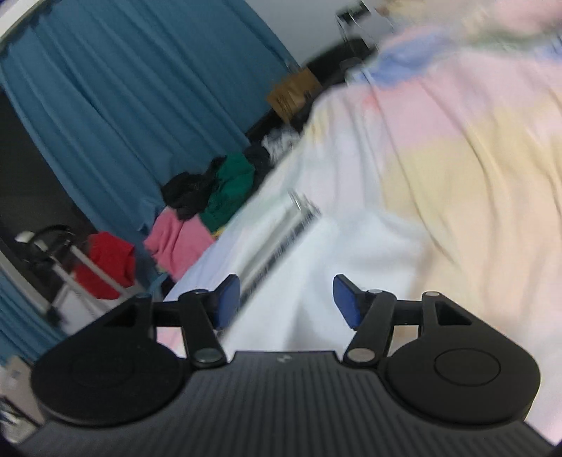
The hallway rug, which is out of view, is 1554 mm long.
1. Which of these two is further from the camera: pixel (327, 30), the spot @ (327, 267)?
pixel (327, 30)
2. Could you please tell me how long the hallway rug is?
1554 mm
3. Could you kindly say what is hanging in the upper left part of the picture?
It is a blue curtain.
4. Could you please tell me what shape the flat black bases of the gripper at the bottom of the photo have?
Round, like discs
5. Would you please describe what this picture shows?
A tilted view from a gripper camera shows a pale, pastel-patterned cloth surface with a white piece of fabric on it, and blue curtains and assorted colourful cloth items in the background.
